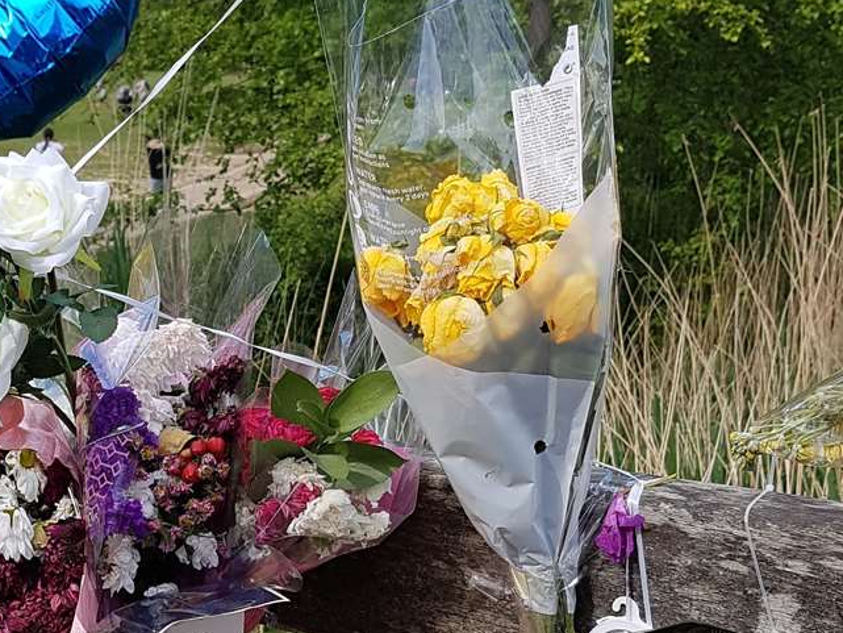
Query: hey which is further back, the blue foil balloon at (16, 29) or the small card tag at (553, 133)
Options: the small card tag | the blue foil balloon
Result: the blue foil balloon
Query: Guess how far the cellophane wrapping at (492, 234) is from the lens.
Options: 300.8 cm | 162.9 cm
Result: 162.9 cm
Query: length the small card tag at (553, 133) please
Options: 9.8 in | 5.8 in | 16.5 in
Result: 5.8 in
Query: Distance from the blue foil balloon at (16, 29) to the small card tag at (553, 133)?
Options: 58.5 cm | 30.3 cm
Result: 58.5 cm
